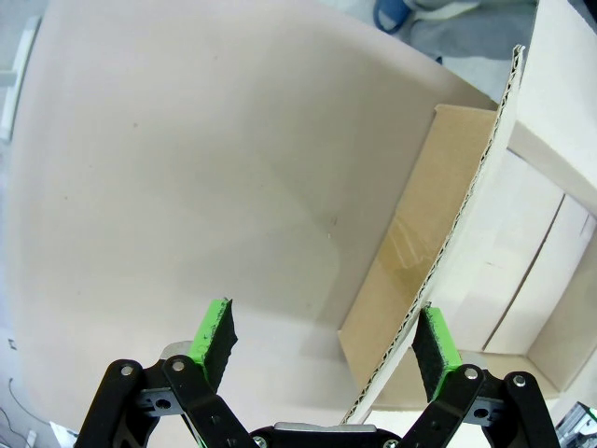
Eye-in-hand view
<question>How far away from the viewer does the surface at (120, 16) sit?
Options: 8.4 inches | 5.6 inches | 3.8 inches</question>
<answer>8.4 inches</answer>
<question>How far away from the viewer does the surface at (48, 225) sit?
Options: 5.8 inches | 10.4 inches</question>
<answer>10.4 inches</answer>
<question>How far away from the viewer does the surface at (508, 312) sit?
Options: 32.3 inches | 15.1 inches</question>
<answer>15.1 inches</answer>
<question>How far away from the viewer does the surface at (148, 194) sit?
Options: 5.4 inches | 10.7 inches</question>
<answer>10.7 inches</answer>
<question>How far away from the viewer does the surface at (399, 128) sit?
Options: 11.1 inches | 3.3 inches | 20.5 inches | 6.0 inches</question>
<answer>11.1 inches</answer>
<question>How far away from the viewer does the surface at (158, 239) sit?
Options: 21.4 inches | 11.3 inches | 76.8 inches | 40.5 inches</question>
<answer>11.3 inches</answer>
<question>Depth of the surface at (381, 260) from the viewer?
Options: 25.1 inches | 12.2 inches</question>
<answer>12.2 inches</answer>
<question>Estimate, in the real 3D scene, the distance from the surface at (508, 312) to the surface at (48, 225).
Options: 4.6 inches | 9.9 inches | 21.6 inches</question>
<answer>21.6 inches</answer>
